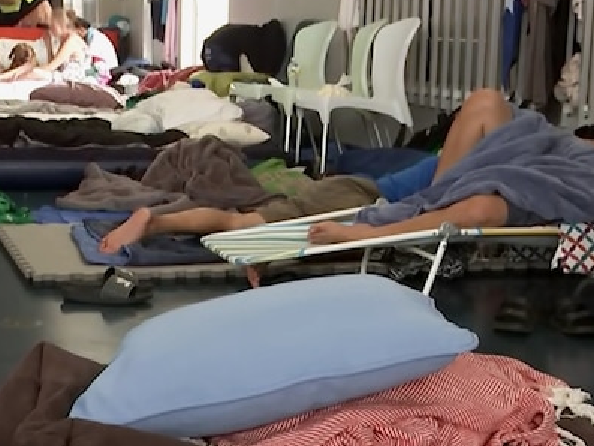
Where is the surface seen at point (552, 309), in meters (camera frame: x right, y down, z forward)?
(0.80, 0.27, 3.59)

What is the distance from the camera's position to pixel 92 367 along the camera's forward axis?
2.06m

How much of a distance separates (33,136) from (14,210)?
1090mm

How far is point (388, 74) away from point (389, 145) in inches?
32.4

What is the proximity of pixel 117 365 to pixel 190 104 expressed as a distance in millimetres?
5018

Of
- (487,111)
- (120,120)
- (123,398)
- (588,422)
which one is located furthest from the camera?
(120,120)

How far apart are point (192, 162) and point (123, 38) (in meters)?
7.77

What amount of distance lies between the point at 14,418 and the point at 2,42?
9.40 m

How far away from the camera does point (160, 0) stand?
36.0 ft

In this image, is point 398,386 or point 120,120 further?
point 120,120

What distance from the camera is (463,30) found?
6.23 meters

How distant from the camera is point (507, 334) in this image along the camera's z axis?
331 cm

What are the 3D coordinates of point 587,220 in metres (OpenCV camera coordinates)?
(0.93, -0.01, 3.71)

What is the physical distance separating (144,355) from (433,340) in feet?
1.57

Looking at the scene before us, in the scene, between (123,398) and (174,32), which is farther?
(174,32)

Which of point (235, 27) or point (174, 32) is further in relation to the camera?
point (174, 32)

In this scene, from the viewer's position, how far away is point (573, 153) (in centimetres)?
392

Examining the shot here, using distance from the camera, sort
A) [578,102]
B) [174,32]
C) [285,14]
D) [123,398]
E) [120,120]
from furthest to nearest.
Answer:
1. [174,32]
2. [285,14]
3. [120,120]
4. [578,102]
5. [123,398]

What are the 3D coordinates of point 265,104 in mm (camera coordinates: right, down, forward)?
(-197, -741, 7006)

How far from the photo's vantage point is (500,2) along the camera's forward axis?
581 cm

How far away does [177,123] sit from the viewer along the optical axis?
6488 mm

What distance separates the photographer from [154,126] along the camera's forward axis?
6561 millimetres

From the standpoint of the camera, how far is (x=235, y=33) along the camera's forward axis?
27.6 ft
